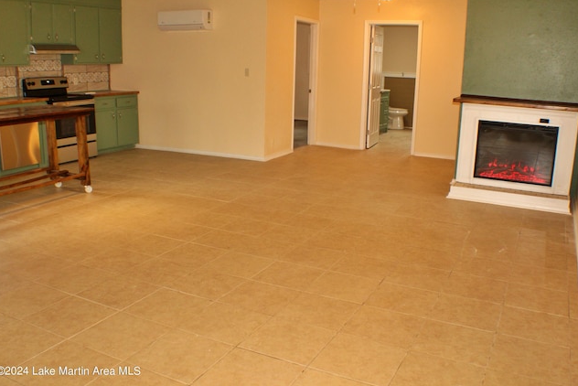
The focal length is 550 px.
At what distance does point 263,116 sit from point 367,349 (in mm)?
5340

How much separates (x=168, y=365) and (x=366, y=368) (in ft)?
3.29

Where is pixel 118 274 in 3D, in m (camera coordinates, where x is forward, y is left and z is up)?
(3.93, 1.21, -0.58)

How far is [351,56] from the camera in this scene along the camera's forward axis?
9.08 m

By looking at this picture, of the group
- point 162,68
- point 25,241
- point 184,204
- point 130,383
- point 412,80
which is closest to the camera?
point 130,383

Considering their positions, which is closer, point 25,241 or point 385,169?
point 25,241

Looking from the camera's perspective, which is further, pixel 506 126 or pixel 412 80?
pixel 412 80

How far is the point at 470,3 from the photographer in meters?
6.20

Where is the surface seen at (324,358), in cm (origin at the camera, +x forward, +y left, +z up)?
(289, -18, -87)

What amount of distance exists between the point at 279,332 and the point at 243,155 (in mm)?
5233

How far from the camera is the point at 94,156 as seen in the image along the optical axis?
803 cm

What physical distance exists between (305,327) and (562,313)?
167 cm

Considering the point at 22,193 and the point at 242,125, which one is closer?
the point at 22,193

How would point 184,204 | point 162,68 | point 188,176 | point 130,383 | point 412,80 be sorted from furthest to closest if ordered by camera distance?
1. point 412,80
2. point 162,68
3. point 188,176
4. point 184,204
5. point 130,383

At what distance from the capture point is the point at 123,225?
5.03 m

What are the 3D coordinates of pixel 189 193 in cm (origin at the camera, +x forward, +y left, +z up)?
(619, 111, -1)

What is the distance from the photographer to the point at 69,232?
480 cm

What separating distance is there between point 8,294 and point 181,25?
544 cm

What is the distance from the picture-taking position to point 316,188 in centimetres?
652

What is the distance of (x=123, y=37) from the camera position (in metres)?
8.69

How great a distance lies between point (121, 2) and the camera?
856 cm

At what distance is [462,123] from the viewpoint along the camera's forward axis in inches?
246

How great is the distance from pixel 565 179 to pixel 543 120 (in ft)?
2.20
